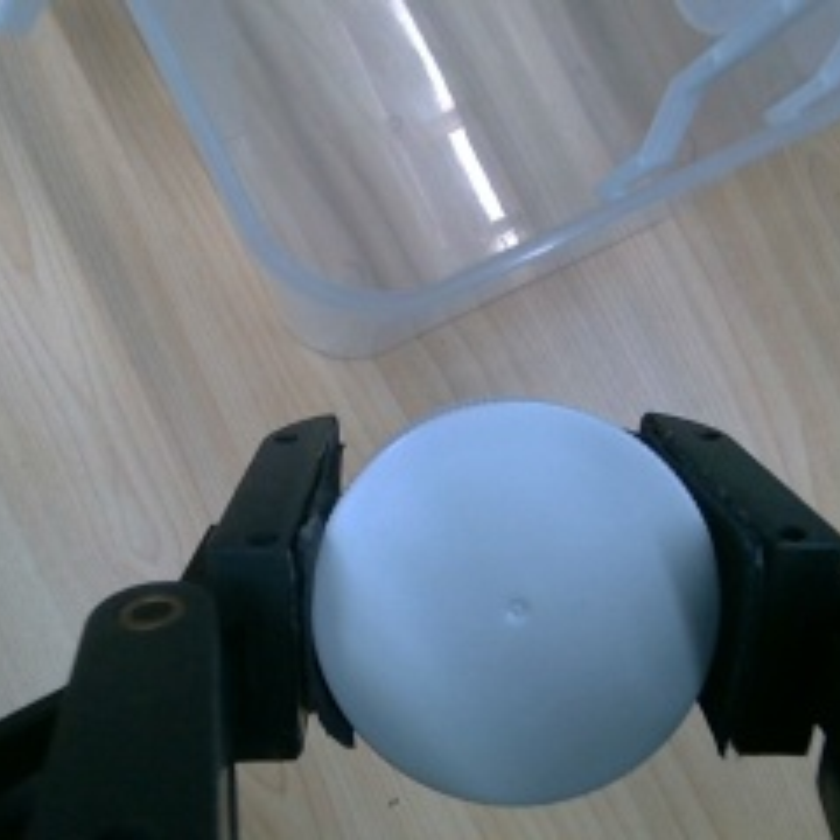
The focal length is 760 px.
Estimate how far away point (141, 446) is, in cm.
25.9
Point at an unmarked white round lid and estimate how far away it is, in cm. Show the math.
Position in the image: (516, 593)
Edges: (313, 603), (715, 603)
Span in pixels = 715 - 313 = 402 px
Real span ~ 4.2 cm
Distance from the camera = focal length * real span / span in pixels = 760 * 4.2 / 402 = 7.9 cm
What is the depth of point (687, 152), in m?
0.30
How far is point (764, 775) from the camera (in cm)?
28.6
